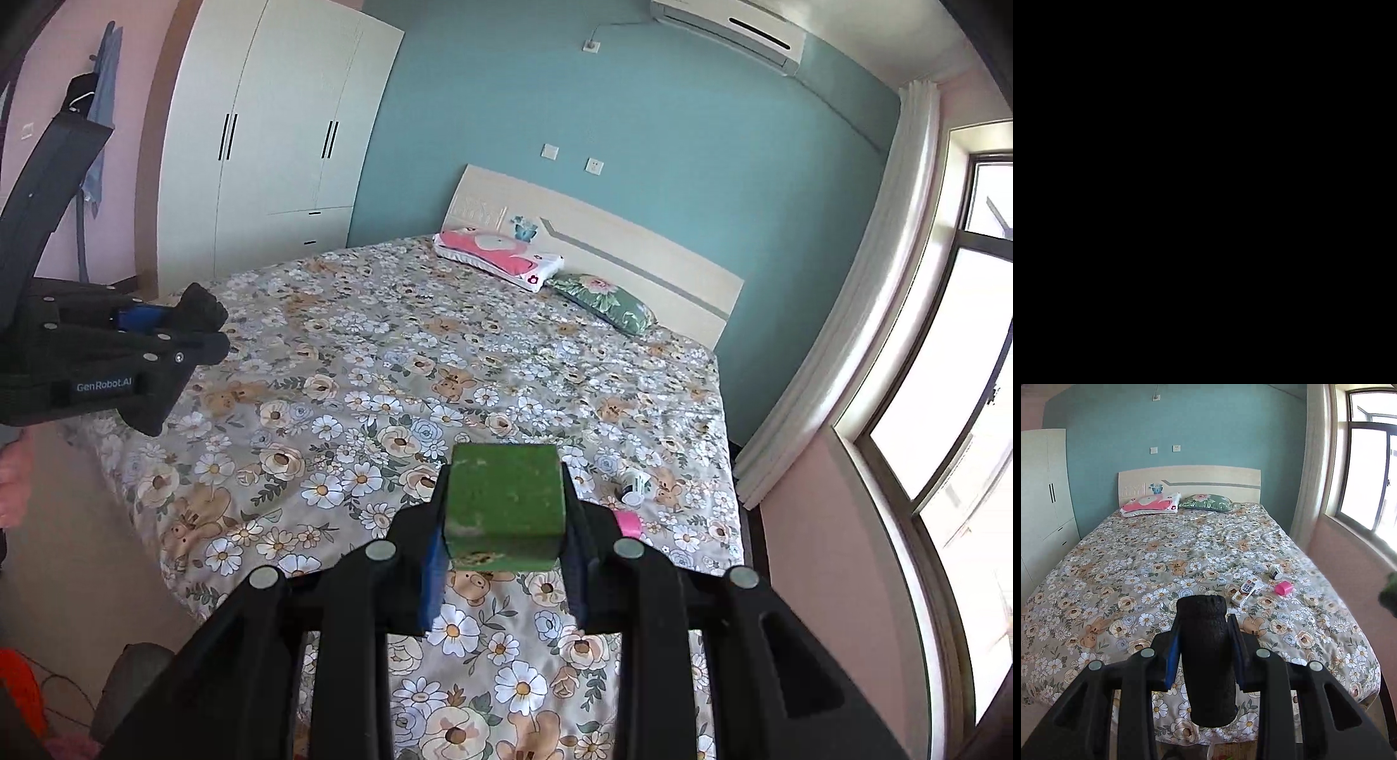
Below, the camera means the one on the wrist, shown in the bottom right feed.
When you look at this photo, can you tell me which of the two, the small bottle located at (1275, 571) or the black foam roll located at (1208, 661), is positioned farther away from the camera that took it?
Probably the small bottle.
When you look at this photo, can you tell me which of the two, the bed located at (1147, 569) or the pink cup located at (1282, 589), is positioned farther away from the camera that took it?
Probably the bed.
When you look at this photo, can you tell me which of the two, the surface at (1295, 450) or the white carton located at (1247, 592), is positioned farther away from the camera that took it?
Probably the surface at (1295, 450).
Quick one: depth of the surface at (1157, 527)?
Looks like 142.6 cm.
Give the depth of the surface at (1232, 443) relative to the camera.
Maybe 169.4 cm.
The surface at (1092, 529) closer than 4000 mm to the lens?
yes
